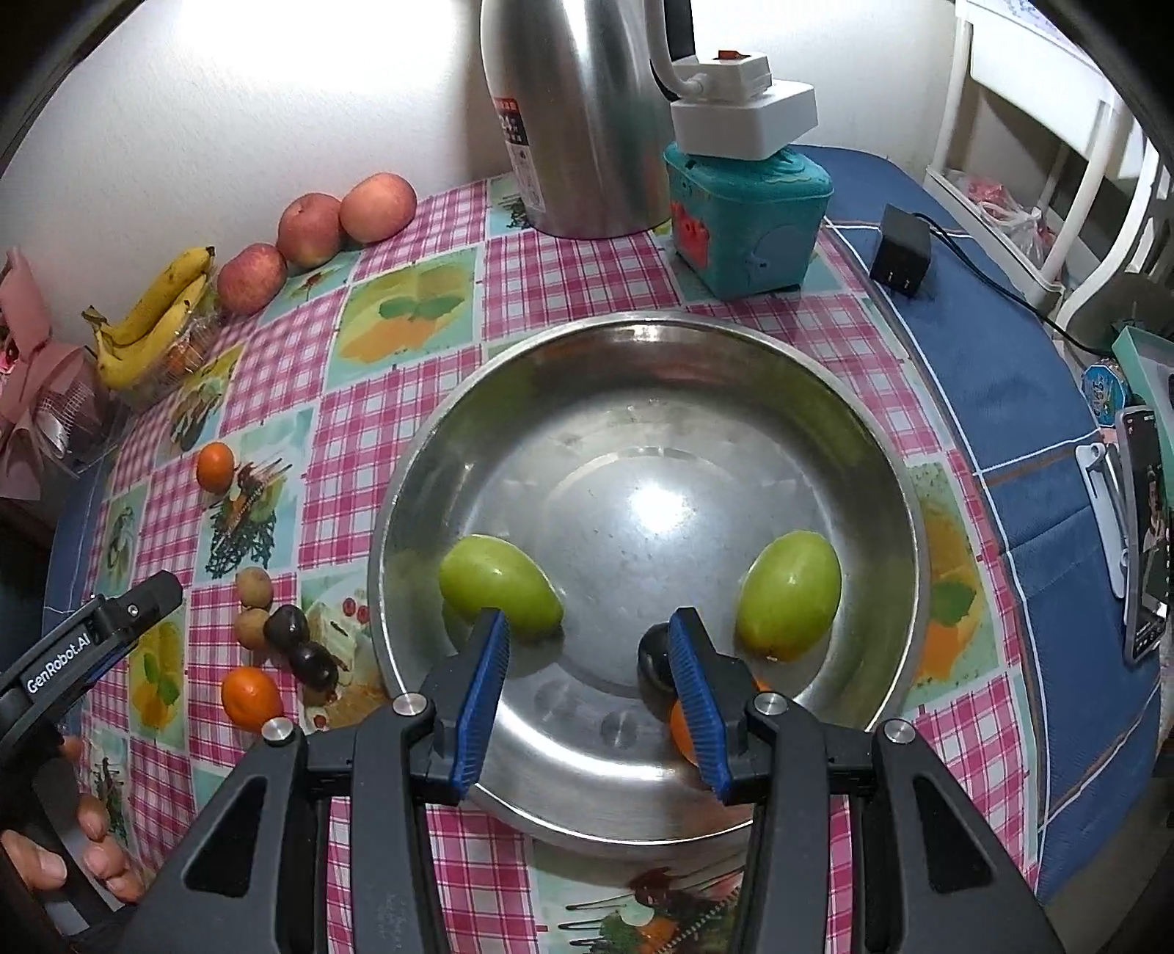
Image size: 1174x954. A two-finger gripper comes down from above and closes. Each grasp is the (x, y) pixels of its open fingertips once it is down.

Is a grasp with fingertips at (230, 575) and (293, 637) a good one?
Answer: No

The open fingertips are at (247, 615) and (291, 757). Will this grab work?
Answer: No

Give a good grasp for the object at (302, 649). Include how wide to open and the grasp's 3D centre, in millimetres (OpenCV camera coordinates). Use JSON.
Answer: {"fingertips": [[284, 580], [340, 724]], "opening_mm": 90, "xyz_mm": [-147, 76, 196]}

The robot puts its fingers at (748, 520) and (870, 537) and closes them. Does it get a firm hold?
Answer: No

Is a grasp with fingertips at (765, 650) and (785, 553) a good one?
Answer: No

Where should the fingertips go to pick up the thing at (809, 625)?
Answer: [[740, 537], [819, 669]]

